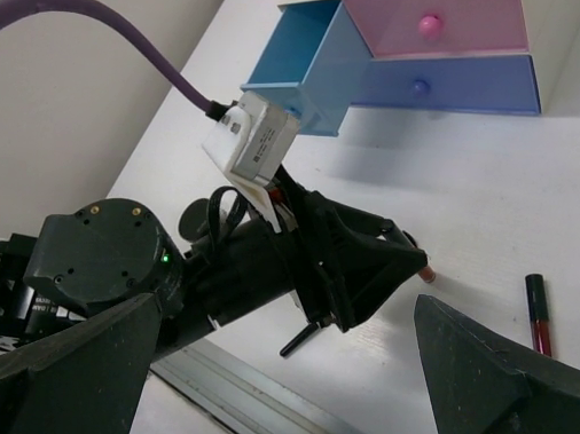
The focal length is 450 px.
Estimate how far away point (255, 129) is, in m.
0.23
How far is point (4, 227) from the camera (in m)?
0.75
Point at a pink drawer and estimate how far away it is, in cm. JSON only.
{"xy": [461, 15], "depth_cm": 35.4}
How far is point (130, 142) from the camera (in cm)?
87.7
